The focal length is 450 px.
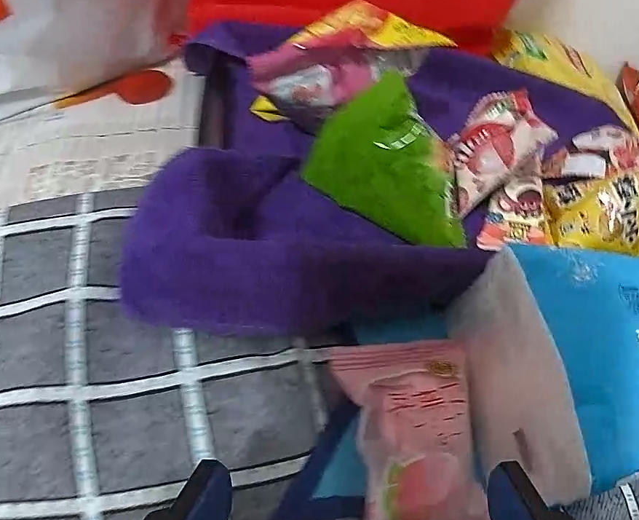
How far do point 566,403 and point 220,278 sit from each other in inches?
4.45

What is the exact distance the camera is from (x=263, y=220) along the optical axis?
0.198 m

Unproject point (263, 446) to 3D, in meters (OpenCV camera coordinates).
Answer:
(-0.019, 0.061, 0.138)

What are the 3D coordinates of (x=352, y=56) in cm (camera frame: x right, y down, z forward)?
(1.4, -9.9, 20.0)

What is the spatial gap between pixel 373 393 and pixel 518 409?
4.9cm

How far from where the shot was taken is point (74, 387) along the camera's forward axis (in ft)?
0.450

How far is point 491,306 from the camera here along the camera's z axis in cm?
14.9

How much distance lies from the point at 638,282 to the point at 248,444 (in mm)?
155

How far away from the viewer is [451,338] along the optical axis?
0.174m

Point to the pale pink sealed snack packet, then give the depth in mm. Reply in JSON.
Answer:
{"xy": [419, 436], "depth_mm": 133}

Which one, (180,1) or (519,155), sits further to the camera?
(180,1)

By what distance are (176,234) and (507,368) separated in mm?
119

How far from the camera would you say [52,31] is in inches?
8.23

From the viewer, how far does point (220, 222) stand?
0.156 metres

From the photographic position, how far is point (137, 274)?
0.150 metres

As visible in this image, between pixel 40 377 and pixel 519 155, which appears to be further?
pixel 519 155

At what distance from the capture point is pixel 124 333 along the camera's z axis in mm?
154

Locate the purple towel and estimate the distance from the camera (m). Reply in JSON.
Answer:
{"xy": [237, 254], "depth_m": 0.142}

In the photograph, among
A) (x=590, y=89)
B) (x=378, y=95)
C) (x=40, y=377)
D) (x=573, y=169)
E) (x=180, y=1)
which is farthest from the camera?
(x=590, y=89)
